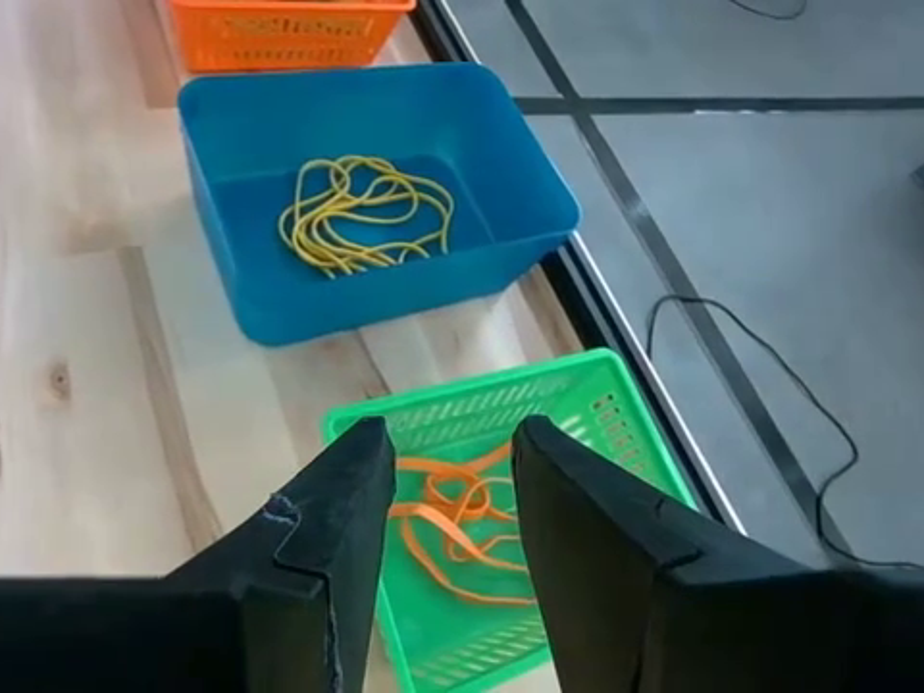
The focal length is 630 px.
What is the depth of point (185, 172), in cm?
35.3
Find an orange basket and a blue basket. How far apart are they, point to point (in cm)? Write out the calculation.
Orange basket: at (239, 35), depth ≈ 37.0 cm
Blue basket: at (428, 116), depth ≈ 38.5 cm
Gap in the image plane ≈ 12.1 cm
Depth gap = 38.5 − 37.0 = 1.5 cm
Distance = √(gap in the image plane² + depth gap²) = √(12.1² + 1.5²) = 12.2 cm
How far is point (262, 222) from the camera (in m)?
0.351
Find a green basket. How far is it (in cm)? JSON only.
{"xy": [466, 645], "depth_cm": 26.7}
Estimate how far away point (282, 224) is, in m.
0.348
